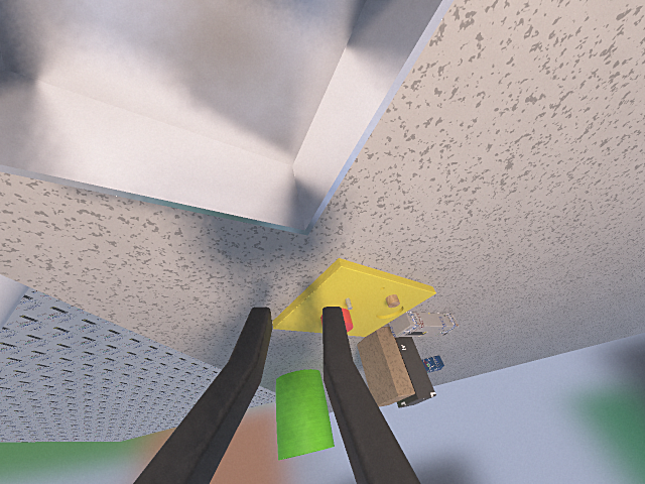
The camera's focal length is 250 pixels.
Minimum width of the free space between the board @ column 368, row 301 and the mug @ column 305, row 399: 5.9 inches
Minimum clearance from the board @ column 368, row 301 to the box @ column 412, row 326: 0.6 inches
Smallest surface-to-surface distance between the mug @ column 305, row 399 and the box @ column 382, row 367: 4.1 inches
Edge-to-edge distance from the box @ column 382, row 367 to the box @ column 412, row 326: 0.4 inches
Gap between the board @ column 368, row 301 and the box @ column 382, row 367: 0.4 inches
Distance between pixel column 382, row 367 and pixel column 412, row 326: 2.5 inches
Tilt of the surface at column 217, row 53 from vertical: 90°
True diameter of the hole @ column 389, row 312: 1.2 inches
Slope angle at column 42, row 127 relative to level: 90°
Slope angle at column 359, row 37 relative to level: 90°
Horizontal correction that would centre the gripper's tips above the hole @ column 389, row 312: 6.8 inches
